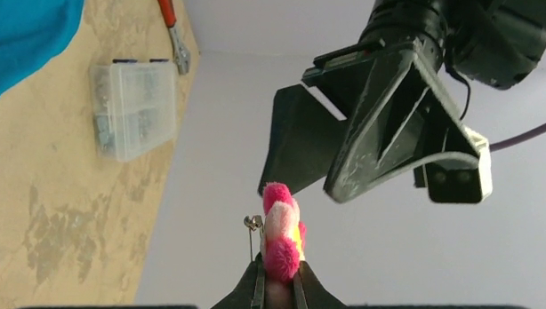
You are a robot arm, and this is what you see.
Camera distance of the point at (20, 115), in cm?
Somewhere near 40.8 cm.

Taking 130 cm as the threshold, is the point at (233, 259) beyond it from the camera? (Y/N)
N

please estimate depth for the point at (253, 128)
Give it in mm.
The camera is 873 mm from the point at (253, 128).

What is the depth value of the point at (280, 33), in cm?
It's about 92.7 cm away.

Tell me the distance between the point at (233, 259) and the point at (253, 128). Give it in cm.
Best guess: 29.9 cm.

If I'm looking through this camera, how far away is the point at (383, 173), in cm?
About 20.3 cm from the camera.

